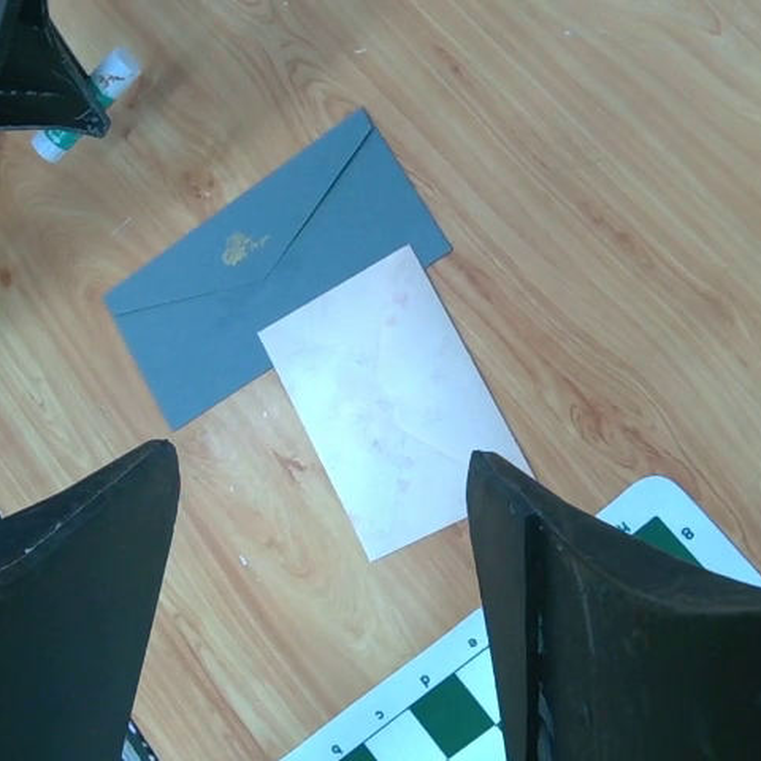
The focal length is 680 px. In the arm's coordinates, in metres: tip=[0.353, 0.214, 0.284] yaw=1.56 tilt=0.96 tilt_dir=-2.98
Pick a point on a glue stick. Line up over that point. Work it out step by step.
Glue stick: at (53, 143)
Where the gripper would land: (449, 431)
Gap right in the picture: about -0.243 m
Gap up in the picture: about 0.185 m
Picture right, in the arm's axes = (cos(yaw), sin(yaw)) = (cos(1.56), sin(1.56)) = (0.011, 1.000)
Picture up, in the arm's axes = (-sin(yaw), cos(yaw)) = (-1.000, 0.011)
Move = gap right * picture right + gap up * picture up = -0.243 * (0.011, 1.000) + 0.185 * (-1.000, 0.011) = (-0.188, -0.241) m
Goal = tip + move = (0.353, 0.214) + (-0.188, -0.241) = (0.165, -0.027) m
Distance to move = sqrt((-0.188)^2 + (-0.241)^2) = 0.306 m
Already lined up (within 0.02 m)? 0.306 >= 0.02, so no
